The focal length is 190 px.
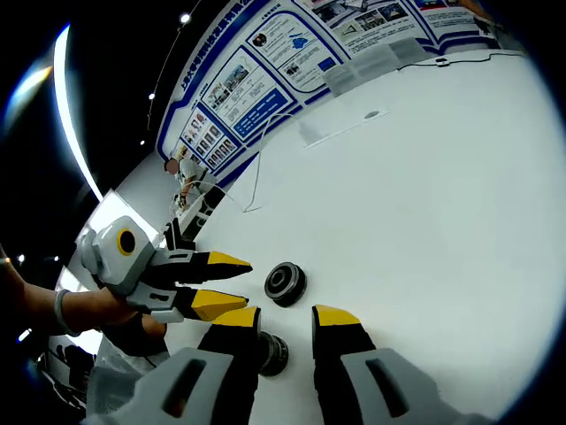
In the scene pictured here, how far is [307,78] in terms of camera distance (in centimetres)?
164.4

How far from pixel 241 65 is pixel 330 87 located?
1.65 m

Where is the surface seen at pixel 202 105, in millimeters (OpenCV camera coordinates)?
(-1299, -1763, 2318)

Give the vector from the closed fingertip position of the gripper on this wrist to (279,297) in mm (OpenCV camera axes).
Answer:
(-11, 11, 37)

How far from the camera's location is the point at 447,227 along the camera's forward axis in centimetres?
10.7

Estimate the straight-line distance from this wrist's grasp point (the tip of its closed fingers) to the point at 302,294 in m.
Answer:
0.04

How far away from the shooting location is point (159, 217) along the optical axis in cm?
360.9

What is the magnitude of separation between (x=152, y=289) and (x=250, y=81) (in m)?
2.48

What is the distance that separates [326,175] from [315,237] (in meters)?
0.13

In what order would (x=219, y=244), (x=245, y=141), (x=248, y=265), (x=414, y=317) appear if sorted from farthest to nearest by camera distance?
(x=245, y=141) → (x=219, y=244) → (x=248, y=265) → (x=414, y=317)

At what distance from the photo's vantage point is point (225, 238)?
1.407 feet

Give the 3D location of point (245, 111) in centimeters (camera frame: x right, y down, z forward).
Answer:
(-56.5, -148.9, 223.5)

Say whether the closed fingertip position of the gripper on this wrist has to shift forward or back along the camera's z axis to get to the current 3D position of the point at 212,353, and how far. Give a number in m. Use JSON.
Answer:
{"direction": "back", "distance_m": 0.075}

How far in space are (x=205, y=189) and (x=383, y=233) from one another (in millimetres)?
2431

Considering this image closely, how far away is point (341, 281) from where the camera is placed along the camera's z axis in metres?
0.15

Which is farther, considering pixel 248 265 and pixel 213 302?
pixel 248 265

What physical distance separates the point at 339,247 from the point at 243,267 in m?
0.10

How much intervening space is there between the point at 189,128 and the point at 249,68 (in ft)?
5.64

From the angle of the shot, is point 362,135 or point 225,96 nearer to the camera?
point 362,135

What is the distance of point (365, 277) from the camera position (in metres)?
0.14

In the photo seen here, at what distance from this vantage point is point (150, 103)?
226.1 centimetres

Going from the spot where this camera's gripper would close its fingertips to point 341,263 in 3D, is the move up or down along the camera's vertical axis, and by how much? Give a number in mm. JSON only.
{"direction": "up", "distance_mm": 21}

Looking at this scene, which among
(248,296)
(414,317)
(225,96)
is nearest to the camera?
(414,317)

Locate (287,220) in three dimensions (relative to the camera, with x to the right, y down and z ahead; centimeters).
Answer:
(0.2, 0.3, 28.8)

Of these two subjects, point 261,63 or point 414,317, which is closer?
point 414,317

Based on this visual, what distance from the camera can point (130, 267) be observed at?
0.450 ft

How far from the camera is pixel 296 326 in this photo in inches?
5.80
